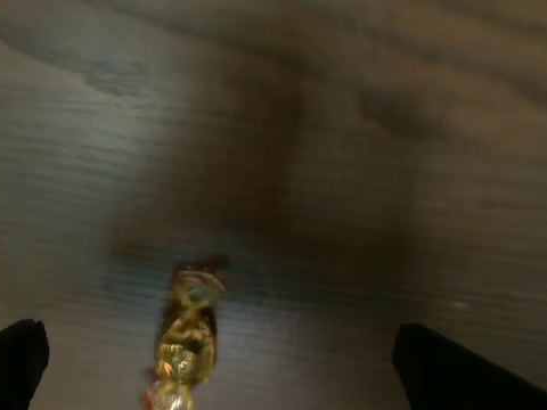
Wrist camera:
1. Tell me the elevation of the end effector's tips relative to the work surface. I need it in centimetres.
2.6 centimetres.
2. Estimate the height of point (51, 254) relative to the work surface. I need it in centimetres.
0.0 centimetres.
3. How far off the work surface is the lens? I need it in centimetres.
11.6 centimetres.
